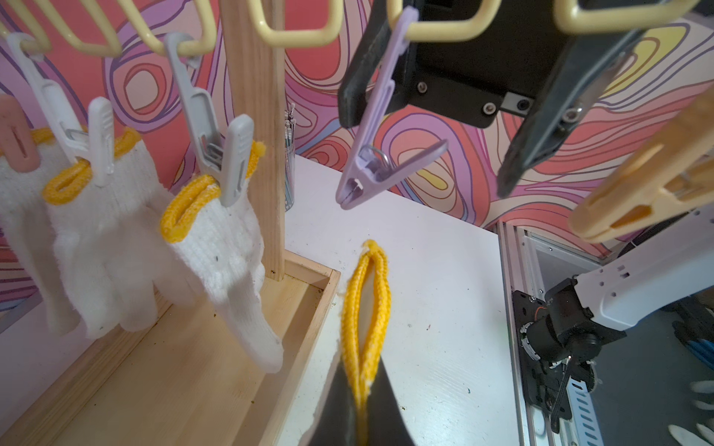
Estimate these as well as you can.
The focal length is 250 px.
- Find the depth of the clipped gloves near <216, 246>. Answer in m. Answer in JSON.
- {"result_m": 0.151}
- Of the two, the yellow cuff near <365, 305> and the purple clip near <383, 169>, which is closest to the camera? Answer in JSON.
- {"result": "yellow cuff"}
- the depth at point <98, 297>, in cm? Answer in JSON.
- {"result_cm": 20.0}
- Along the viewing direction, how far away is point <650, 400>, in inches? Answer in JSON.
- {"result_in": 17.1}
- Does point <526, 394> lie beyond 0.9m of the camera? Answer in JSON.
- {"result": false}
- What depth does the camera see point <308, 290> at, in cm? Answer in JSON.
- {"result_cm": 43.4}
